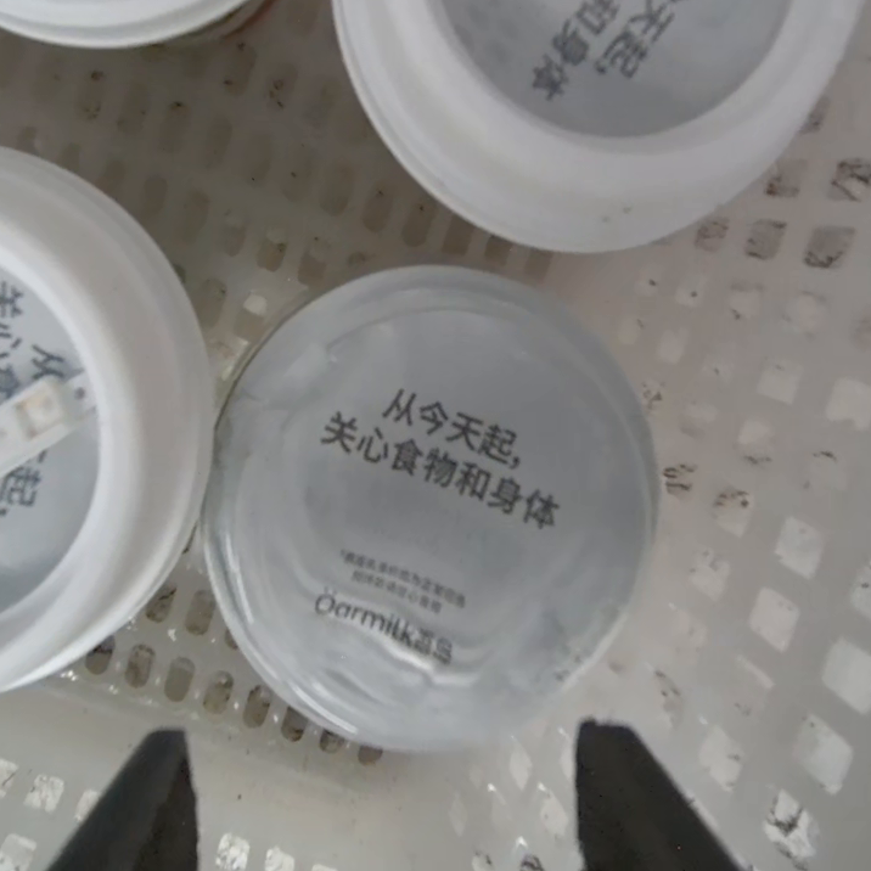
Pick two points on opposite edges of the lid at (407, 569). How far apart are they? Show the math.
Physical size ≈ 7.1 cm
Opposite edges: (356, 739), (498, 277)
Apparent size = √((498 − 356)² + (739 − 277)²) = 483 px
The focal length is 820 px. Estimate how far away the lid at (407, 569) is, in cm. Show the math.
Distance = focal length × physical size / apparent size = 820 × 7.1 / 483 = 12.1 cm
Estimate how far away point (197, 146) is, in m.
0.181
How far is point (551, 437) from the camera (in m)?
0.128
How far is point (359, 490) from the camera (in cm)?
12.7
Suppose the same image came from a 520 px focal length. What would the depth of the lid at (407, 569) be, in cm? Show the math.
Distance = focal length × physical size / apparent size = 520 × 7.1 / 483 = 7.6 cm
